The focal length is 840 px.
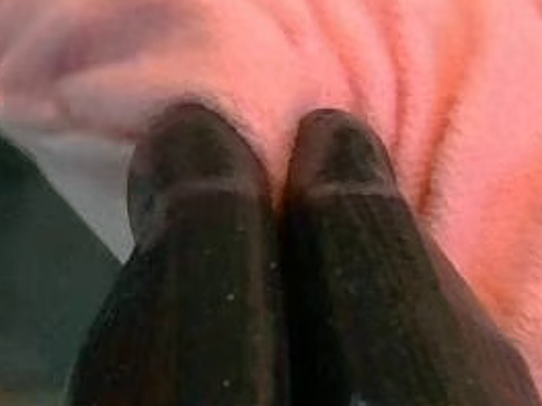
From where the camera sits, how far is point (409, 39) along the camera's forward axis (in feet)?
0.382

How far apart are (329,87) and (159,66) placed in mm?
22

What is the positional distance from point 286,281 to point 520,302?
0.032 metres

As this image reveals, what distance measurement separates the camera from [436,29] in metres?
0.122

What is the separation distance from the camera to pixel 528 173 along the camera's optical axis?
0.108 m

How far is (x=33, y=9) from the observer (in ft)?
0.424

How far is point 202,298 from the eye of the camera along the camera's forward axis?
0.210 feet

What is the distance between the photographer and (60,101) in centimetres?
12.0

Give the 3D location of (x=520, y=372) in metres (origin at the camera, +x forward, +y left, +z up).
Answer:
(0.068, -0.019, -0.013)

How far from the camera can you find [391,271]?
6.8 centimetres

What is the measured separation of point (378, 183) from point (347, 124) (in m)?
0.012

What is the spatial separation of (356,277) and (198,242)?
1.3cm

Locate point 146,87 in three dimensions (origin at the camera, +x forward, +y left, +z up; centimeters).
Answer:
(10.3, 1.6, 1.5)

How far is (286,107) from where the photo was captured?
97 millimetres

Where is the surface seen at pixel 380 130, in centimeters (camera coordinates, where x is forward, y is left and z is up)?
(10.8, -1.4, 1.0)

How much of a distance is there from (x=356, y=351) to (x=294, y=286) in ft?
0.040

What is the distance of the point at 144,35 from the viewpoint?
0.110 metres
